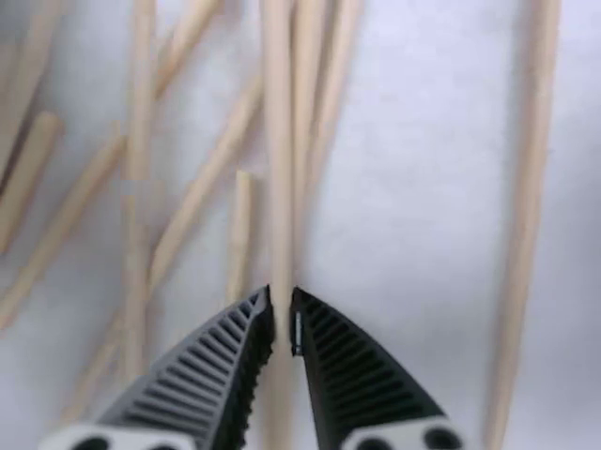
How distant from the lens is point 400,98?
0.353 ft

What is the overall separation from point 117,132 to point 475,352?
4.92 inches

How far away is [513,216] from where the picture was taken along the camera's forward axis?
0.385ft

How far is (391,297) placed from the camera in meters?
0.129

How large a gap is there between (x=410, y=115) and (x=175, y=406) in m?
0.087

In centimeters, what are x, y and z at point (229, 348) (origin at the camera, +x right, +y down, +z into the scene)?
(-1.7, 2.9, 10.0)

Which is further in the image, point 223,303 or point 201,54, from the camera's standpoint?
point 223,303

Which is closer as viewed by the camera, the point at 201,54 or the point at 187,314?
the point at 201,54

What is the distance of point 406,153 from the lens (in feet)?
0.369

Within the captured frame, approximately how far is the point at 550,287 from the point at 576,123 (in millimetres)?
48

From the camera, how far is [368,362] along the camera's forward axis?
0.317 feet

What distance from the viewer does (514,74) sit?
10.4 cm

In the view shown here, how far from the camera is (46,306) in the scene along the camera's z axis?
0.133 metres

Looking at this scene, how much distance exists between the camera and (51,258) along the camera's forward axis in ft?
0.412

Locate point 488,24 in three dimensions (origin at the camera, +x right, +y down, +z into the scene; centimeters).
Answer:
(4.4, -4.7, 10.0)

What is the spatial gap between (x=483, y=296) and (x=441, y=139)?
51 mm

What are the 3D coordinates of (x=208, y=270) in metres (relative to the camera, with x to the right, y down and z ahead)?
(-0.028, 0.014, 0.128)

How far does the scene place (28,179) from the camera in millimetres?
116

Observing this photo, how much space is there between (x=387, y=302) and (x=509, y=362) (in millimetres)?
44

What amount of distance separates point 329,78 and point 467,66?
0.033 metres
